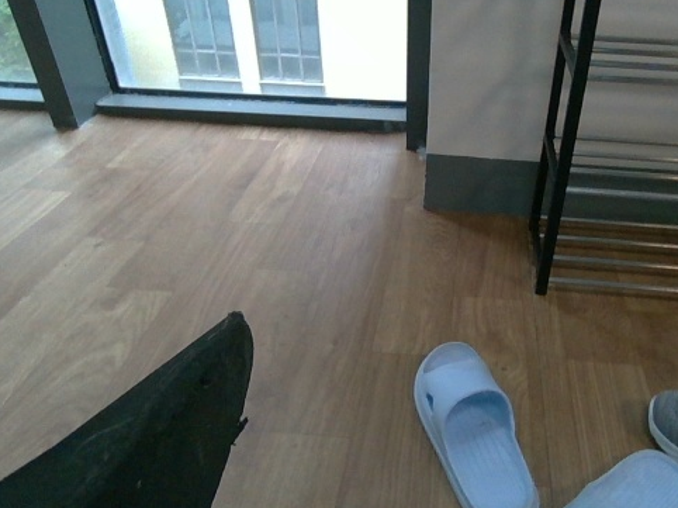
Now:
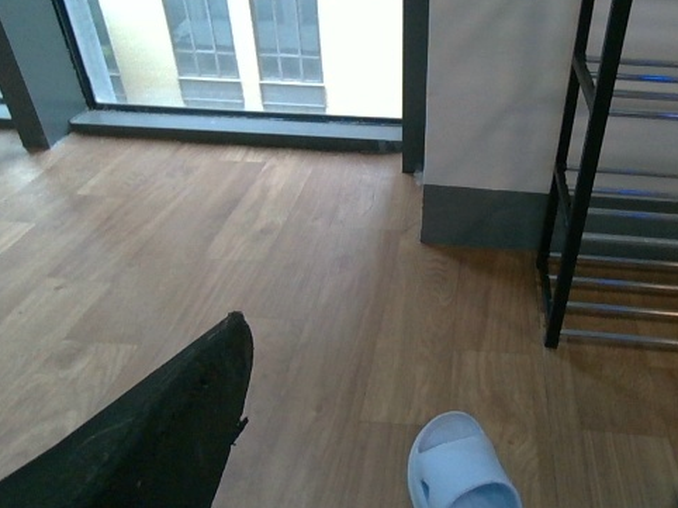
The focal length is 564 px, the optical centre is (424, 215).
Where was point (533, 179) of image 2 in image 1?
[525, 148]
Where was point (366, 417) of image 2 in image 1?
[377, 349]
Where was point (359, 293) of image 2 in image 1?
[368, 250]
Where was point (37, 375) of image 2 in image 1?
[85, 315]
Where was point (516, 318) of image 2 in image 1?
[510, 271]
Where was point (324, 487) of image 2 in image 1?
[341, 402]
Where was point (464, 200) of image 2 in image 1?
[464, 168]
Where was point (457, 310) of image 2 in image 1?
[457, 264]
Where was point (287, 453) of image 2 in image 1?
[309, 377]
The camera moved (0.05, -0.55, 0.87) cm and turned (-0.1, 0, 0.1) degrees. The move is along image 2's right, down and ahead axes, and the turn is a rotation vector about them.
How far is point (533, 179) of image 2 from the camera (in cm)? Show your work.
In image 1: (525, 148)
Lens distortion: small
With the camera's turn undone = (525, 148) rotated by (0.1, 0, -0.1) degrees = (525, 147)
Disparity in y = 147 − 179 = -32 px
Pixels from centre = 147 − 215 = -68 px
Depth = (focal length × move down − pixels from centre × move ahead) ÷ disparity = (564 × (-0.55) − (-68) × 0.87) ÷ (-32) = (-310.2 − (-59.16)) ÷ (-32) = -251.04 ÷ (-32) = 7.8 cm
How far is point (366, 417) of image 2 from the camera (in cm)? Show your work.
In image 1: (377, 349)
Lens distortion: small
With the camera's turn undone = (377, 349) rotated by (0.1, 0, -0.1) degrees = (377, 348)
Disparity in y = 348 − 417 = -69 px
Pixels from centre = 348 − 215 = 133 px
Depth = (focal length × move down − pixels from centre × move ahead) ÷ disparity = (564 × (-0.55) − 133 × 0.87) ÷ (-69) = (-310.2 − 115.71) ÷ (-69) = -425.91 ÷ (-69) = 6.2 cm
